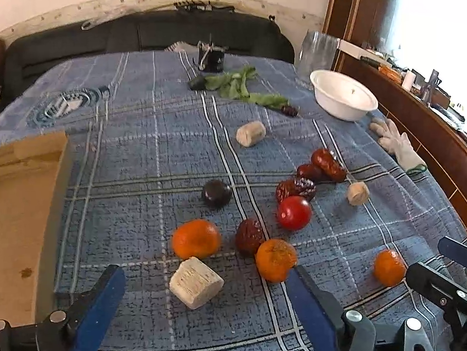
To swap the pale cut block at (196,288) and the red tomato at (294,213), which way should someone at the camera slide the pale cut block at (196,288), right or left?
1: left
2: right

2

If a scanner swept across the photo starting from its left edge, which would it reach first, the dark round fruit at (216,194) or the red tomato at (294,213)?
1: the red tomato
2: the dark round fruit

2

